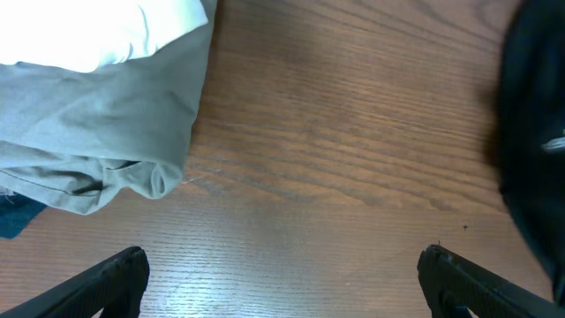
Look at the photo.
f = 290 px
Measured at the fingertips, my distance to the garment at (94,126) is 146 mm.
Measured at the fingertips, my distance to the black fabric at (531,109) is 379 mm.
